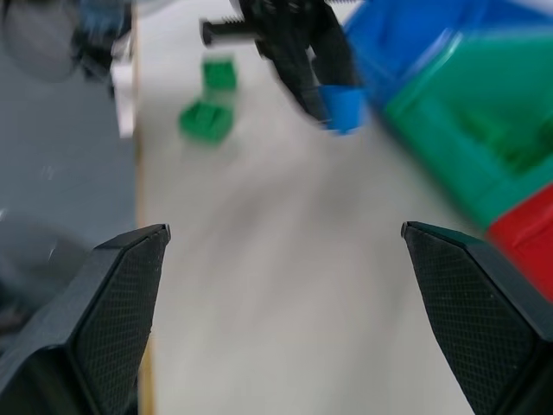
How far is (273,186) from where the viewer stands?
24.8 cm

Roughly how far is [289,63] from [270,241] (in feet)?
0.341

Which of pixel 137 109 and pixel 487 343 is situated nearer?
pixel 487 343

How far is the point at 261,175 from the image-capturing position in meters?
0.256

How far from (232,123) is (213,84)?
2.30 inches

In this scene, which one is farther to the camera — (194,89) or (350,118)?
(194,89)

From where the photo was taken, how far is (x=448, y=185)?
22.2 cm

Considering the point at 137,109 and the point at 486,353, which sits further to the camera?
the point at 137,109

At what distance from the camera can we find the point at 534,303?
0.061 meters

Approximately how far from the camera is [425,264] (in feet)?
0.299

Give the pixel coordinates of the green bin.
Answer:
[476, 130]

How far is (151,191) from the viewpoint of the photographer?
240 millimetres

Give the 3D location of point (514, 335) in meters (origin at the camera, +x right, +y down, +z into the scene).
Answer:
(0.042, 0.023, 0.059)

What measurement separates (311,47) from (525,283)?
18.4 centimetres

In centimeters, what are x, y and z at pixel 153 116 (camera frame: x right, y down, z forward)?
(-10.4, -7.9, 30.1)

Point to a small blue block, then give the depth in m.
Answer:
[343, 108], 0.183 m

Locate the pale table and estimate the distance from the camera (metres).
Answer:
[258, 284], 0.193 metres

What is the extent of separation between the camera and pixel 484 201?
0.202m

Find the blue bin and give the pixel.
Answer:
(422, 43)

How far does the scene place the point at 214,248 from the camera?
209 millimetres

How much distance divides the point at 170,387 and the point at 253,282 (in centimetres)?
6.6
